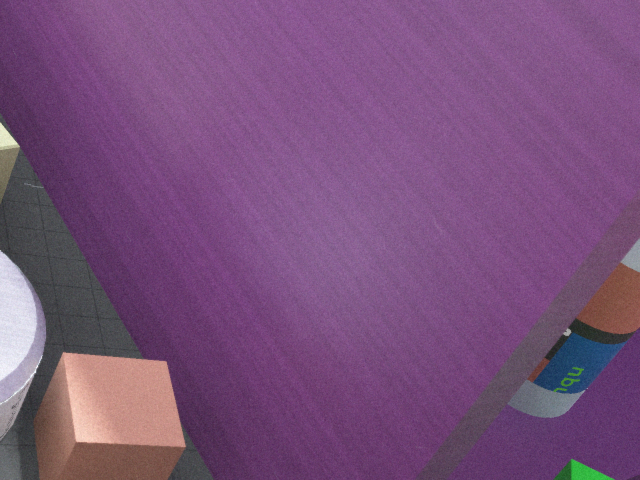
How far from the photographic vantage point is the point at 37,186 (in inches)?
17.65

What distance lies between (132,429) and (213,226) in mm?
71

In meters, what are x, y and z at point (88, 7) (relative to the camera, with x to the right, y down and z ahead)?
(-0.084, -0.084, 0.412)

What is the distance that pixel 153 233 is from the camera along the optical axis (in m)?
0.392

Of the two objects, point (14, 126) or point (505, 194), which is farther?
point (14, 126)

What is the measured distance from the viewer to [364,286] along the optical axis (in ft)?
1.031

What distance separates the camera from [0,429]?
0.339 metres

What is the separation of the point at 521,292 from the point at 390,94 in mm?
65

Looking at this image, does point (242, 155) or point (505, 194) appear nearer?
point (505, 194)

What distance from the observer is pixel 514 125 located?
0.270 metres

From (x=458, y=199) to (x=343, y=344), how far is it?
6.1 cm

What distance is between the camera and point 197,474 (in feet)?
1.232

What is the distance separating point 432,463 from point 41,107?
227 mm

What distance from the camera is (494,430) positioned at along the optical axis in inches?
16.93

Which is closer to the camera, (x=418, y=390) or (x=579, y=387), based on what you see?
(x=418, y=390)

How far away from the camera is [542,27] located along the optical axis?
262 mm

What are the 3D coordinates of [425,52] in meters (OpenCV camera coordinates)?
(0.027, -0.048, 0.290)
